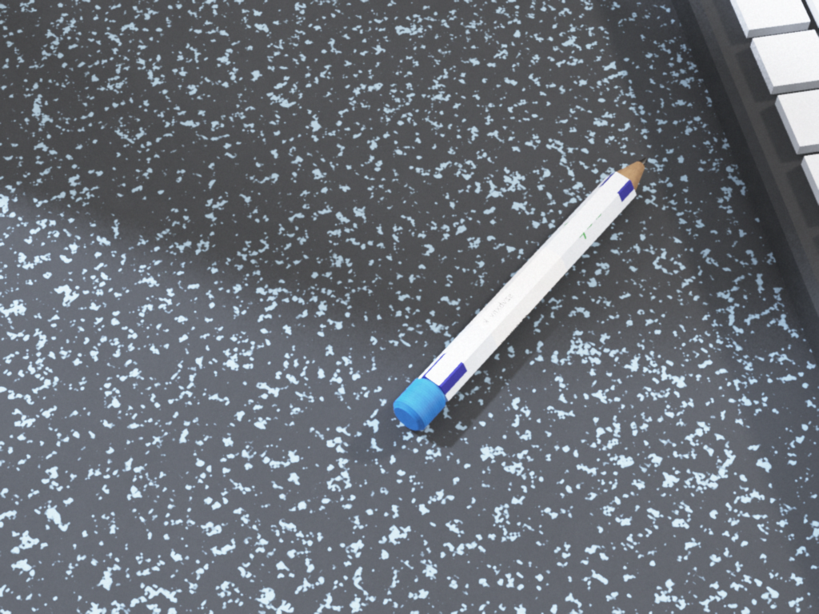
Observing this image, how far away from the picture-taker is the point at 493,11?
37.8cm

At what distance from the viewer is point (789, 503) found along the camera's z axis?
0.985 ft

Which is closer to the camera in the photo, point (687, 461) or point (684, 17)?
point (687, 461)

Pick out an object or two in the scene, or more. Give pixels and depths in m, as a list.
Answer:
- pencil (516, 299): 0.318 m

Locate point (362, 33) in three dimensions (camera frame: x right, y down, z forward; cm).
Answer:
(-1.2, -7.2, 37.4)

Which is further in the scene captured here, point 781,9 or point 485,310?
point 781,9

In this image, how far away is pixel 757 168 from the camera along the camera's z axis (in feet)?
1.097

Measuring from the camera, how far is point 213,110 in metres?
0.359

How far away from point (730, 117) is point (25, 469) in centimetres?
18.5

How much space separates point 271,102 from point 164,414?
9.2cm

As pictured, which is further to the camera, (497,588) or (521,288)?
(521,288)

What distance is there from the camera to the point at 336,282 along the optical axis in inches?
13.00

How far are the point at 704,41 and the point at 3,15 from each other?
0.183 m

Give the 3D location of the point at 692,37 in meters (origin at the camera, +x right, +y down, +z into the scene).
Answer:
(0.073, -0.070, 0.366)

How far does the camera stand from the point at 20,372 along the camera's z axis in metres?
0.316

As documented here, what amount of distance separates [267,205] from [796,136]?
0.127 metres

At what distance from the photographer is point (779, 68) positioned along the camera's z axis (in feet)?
1.132

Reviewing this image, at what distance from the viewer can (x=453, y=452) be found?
0.306 meters
